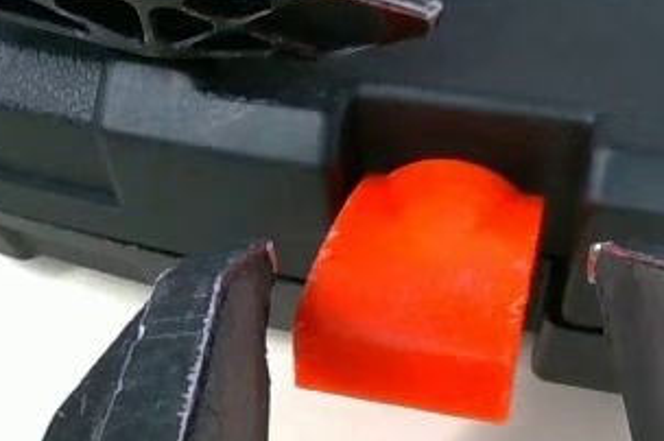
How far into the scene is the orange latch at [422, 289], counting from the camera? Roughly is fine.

11 cm

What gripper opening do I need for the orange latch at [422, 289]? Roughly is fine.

3 cm

